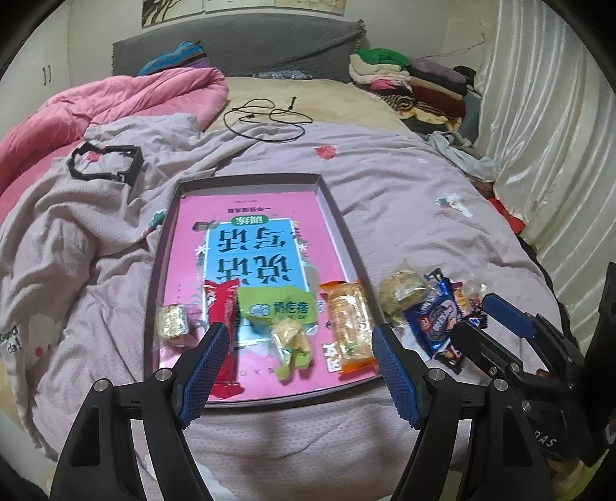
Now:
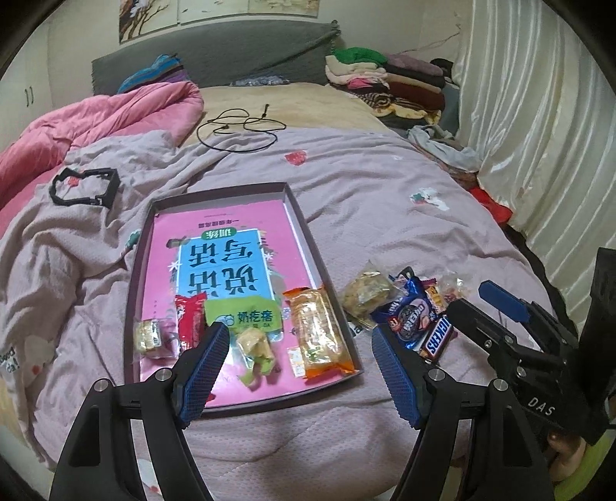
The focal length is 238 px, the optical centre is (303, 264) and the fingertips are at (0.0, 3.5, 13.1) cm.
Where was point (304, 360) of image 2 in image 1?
[341, 355]
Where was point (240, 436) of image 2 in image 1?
[269, 432]
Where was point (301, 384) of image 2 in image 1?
[335, 380]
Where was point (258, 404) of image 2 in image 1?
[288, 399]
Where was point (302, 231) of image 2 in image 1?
[337, 224]
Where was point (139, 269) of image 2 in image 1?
[163, 251]
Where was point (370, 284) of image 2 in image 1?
[406, 282]
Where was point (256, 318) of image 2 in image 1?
[291, 310]
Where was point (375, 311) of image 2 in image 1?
[408, 310]
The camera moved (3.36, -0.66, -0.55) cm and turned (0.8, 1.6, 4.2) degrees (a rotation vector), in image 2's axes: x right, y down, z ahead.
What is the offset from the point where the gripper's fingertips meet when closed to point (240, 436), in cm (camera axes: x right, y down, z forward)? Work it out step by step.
In image 1: (269, 432)
Lens distortion: too large to triangulate
Estimated depth ~ 16.5 cm
Right of the camera ~ -5.5 cm
Down from the camera ~ 15.3 cm
Offset = (right, down, depth) - fingertips = (-5.5, 15.3, 16.5) - (0.0, 3.5, 13.1) = (-5.5, 11.8, 3.4) cm
Between the fingers? no
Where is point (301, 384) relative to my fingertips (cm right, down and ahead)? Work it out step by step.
In image 1: (335, 380)
Lens distortion: too large to triangulate
Estimated depth ~ 20.9 cm
Right of the camera ~ -0.1 cm
Down from the camera ~ 11.6 cm
Offset = (right, down, depth) - fingertips = (-0.1, 11.6, 20.9) - (0.0, 3.5, 13.1) = (-0.1, 8.1, 7.8) cm
Between the fingers? no
